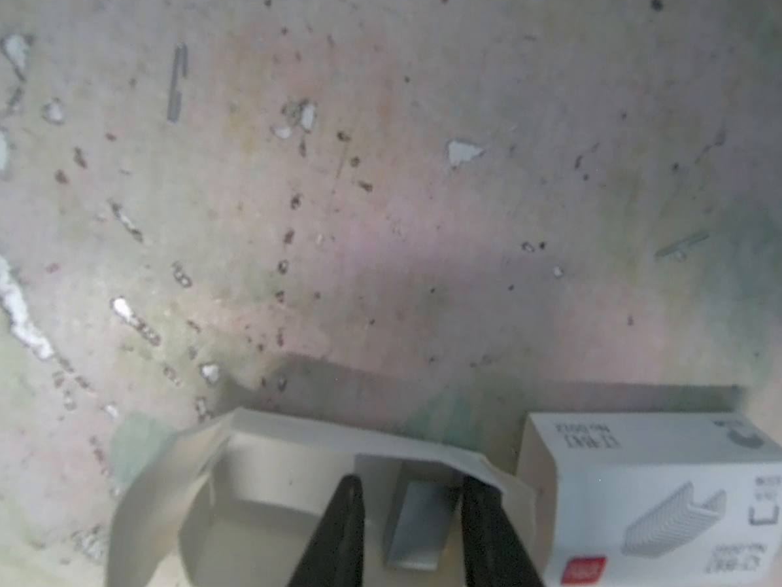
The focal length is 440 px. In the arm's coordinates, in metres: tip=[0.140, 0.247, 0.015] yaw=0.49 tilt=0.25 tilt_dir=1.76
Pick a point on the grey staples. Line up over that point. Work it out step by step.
Grey staples: pixel (417, 524)
Where the gripper would land: (403, 497)
Offset right in the picture ~ 0.002 m
Offset up in the picture ~ 0.000 m
Picture right, in the arm's axes = (cos(yaw), sin(yaw)) = (cos(0.49), sin(0.49)) = (0.882, 0.471)
Picture up, in the arm's axes = (-sin(yaw), cos(yaw)) = (-0.471, 0.882)
Move = offset right * picture right + offset up * picture up = 0.002 * (0.882, 0.471) + 0.000 * (-0.471, 0.882) = (0.002, 0.001) m
Target = tip + move = (0.140, 0.247) + (0.002, 0.001) = (0.142, 0.248) m
Distance to move = sqrt(0.002**2 + 0.001**2) = 0.002 m
Already lined up (within 0.02 m)? 0.002 < 0.02, so yes
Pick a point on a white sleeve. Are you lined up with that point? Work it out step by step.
White sleeve: pixel (652, 500)
Where the gripper would land: (403, 497)
Offset right in the picture ~ 0.048 m
Offset up in the picture ~ 0.006 m
Picture right, in the arm's axes = (cos(yaw), sin(yaw)) = (cos(0.49), sin(0.49)) = (0.882, 0.471)
Picture up, in the arm's axes = (-sin(yaw), cos(yaw)) = (-0.471, 0.882)
Move = offset right * picture right + offset up * picture up = 0.048 * (0.882, 0.471) + 0.006 * (-0.471, 0.882) = (0.040, 0.028) m
Target = tip + move = (0.140, 0.247) + (0.040, 0.028) = (0.180, 0.275) m
Distance to move = sqrt(0.040**2 + 0.028**2) = 0.049 m
Lined up (within 0.02 m)? 0.049 >= 0.02, so no
